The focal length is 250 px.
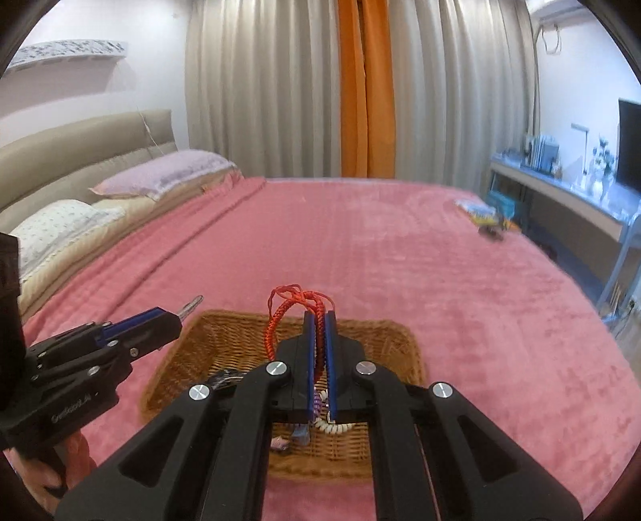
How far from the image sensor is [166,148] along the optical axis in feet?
4.41

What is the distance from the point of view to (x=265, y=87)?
1.58m

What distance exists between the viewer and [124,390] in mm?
237

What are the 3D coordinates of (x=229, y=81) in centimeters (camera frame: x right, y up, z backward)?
(-75.5, 150.2, -157.2)

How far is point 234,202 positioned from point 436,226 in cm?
77.8

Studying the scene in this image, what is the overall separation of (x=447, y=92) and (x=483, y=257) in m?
1.68

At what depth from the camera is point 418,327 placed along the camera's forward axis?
1.158ft

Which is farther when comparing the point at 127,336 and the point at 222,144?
the point at 222,144

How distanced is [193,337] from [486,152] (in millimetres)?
2197

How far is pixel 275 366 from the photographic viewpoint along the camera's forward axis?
81mm

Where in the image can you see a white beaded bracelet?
(333, 427)

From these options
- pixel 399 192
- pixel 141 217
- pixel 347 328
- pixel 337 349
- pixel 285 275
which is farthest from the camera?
pixel 399 192

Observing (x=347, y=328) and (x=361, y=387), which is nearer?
(x=361, y=387)

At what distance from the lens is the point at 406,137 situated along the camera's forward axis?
1.65 meters

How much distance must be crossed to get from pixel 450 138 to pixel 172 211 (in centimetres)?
192.7

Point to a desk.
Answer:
(561, 192)

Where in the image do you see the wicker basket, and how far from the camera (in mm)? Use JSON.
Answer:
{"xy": [385, 345], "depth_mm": 281}

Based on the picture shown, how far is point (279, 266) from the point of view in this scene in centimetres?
53.0

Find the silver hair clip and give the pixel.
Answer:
[190,307]

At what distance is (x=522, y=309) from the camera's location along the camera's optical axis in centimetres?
35.4

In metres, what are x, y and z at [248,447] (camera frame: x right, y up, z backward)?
(-0.018, -0.047, -0.047)
